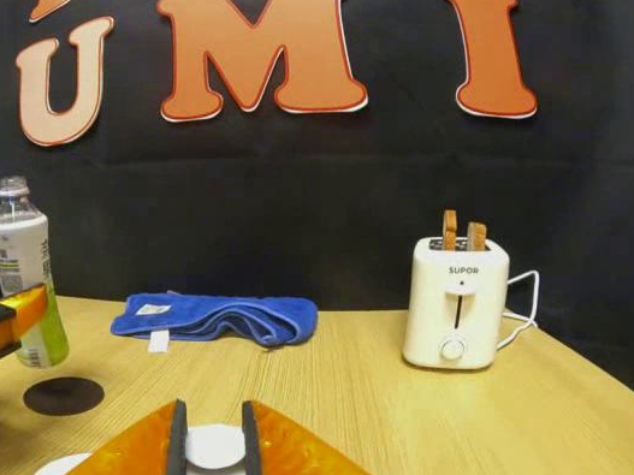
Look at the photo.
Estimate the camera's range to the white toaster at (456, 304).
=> roughly 41.5 centimetres
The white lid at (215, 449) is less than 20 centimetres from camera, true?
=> yes
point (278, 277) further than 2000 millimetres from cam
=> no
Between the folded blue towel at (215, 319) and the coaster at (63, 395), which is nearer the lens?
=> the coaster
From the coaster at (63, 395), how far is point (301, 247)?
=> roughly 44.5 centimetres
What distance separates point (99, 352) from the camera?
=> roughly 46.7 centimetres
